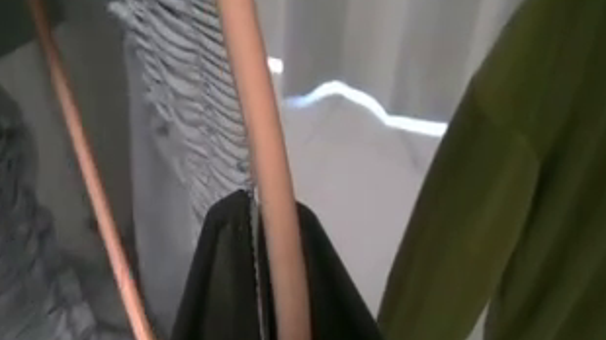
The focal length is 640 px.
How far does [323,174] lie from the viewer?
4.643ft

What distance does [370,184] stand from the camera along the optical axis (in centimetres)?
140.3

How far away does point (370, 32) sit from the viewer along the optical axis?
4.633 feet

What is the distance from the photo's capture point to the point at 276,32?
1.475 metres

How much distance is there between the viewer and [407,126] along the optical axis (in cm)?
150.6

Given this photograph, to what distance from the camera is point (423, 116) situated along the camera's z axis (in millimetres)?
1494
